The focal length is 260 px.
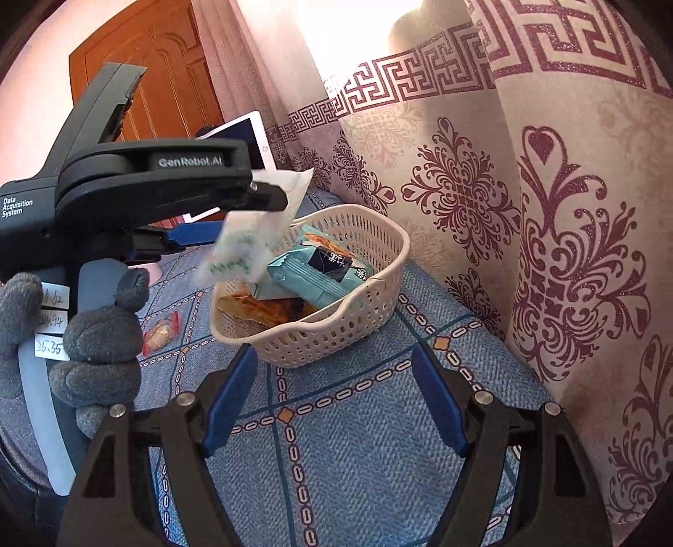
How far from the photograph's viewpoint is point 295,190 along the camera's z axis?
7.21 inches

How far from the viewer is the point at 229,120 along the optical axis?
68.6cm

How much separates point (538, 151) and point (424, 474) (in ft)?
0.539

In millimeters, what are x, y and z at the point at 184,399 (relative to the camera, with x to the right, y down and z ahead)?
(-50, 40, 68)

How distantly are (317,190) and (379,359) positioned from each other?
0.526 m

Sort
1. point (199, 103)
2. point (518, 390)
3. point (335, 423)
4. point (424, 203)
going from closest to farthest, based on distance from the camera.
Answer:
1. point (518, 390)
2. point (335, 423)
3. point (424, 203)
4. point (199, 103)

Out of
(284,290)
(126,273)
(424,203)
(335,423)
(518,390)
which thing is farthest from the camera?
(424,203)

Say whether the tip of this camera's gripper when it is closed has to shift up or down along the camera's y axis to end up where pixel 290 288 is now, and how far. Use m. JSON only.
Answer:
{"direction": "up", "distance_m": 0.029}

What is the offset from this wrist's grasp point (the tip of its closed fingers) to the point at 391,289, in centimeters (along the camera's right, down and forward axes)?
(3.7, -2.8, 4.5)

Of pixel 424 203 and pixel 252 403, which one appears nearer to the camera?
pixel 252 403

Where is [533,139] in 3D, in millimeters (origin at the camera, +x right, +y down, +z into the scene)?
(74, -52, 64)

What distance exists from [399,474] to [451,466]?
3.0 centimetres

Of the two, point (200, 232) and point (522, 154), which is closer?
point (522, 154)

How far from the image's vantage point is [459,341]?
165 millimetres

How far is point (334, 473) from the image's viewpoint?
12.7 centimetres

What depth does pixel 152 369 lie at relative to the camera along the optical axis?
0.260m

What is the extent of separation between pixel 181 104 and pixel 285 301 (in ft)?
3.726

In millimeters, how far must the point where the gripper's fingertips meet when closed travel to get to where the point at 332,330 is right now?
41

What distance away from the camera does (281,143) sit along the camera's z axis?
0.649 m

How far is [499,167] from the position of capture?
14.4 centimetres

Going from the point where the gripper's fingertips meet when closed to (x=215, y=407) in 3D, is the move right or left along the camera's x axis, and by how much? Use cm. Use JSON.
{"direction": "left", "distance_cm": 3.9}

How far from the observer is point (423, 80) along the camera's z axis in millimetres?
165

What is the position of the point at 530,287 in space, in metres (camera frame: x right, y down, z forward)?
(0.099, 0.005, 0.103)

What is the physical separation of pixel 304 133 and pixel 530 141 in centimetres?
52.0

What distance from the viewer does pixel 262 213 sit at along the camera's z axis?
0.162 meters

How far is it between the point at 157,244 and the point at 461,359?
0.229 m

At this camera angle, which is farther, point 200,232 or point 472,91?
point 200,232
